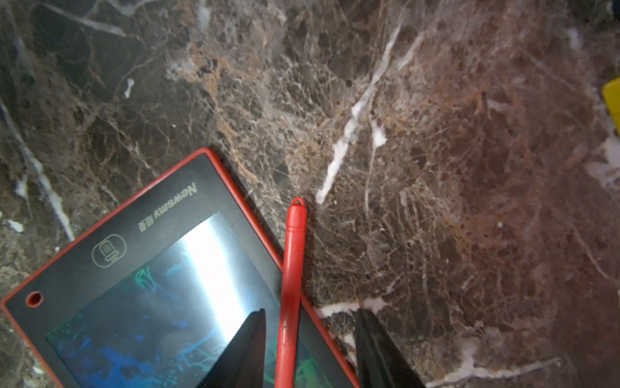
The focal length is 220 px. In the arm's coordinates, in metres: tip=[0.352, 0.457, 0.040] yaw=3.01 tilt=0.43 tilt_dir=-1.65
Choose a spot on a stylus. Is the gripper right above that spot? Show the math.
Stylus: at (292, 268)
Spot straight below the gripper: (309, 302)
Offset right in the image ≈ -0.009 m
Offset up in the image ≈ 0.019 m
Image right, in the arm's axes = (cos(yaw), sin(yaw)) = (cos(3.01), sin(3.01)) = (-0.991, 0.131)
Image up, in the arm's axes = (-sin(yaw), cos(yaw)) = (-0.131, -0.991)
Move = offset right * image right + offset up * image up = -0.009 * (-0.991, 0.131) + 0.019 * (-0.131, -0.991) = (0.006, -0.020) m
Target = tip + move = (0.352, 0.457) + (0.006, -0.020) = (0.358, 0.437) m
Length of the move = sqrt(0.006^2 + (-0.020)^2) = 0.021 m
Lined up (within 0.02 m)? 0.021 >= 0.02, so no
